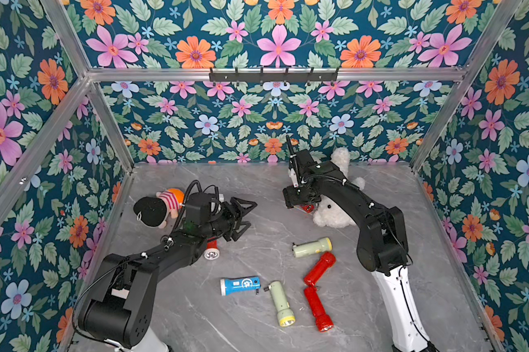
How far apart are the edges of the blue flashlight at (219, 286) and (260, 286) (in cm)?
11.9
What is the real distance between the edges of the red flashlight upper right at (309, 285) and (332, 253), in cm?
12.5
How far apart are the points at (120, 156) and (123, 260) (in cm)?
81.4
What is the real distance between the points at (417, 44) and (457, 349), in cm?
86.4
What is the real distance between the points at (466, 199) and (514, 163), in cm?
20.4
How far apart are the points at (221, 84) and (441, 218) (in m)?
0.929
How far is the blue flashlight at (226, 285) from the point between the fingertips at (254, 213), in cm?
22.3
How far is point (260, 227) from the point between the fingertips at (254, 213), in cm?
16.5
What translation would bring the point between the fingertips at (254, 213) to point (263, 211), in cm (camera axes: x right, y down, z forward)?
3.2, 0.6, 19.3
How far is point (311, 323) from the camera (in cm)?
83.3
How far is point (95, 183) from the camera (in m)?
1.040
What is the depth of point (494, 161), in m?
0.868
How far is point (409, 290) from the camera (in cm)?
65.4
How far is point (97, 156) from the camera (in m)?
1.053
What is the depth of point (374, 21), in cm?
83.8
